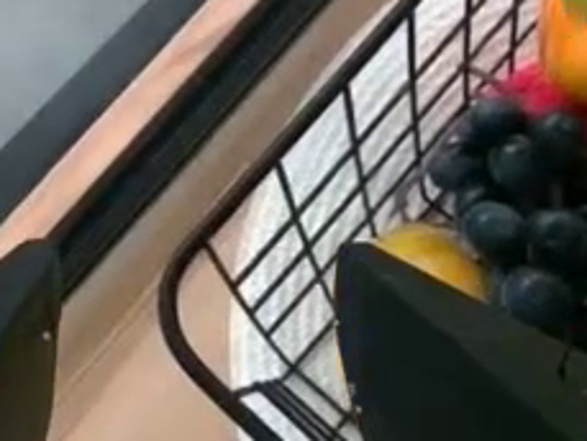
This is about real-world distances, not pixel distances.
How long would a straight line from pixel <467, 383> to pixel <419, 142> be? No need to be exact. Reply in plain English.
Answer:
It's about 272 mm.
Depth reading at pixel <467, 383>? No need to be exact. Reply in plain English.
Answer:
The camera is 79 mm from pixel <467, 383>.
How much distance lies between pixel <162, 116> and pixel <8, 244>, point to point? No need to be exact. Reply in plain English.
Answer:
Somewhere around 84 mm.
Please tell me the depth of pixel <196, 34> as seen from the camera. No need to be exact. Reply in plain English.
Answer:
Somewhere near 359 mm.
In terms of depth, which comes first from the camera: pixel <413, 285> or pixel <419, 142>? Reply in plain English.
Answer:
Pixel <413, 285> sits closer.
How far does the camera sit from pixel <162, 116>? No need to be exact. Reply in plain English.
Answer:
I'd estimate 346 mm.
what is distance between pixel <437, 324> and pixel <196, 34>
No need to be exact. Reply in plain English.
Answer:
Around 294 mm, point to point.
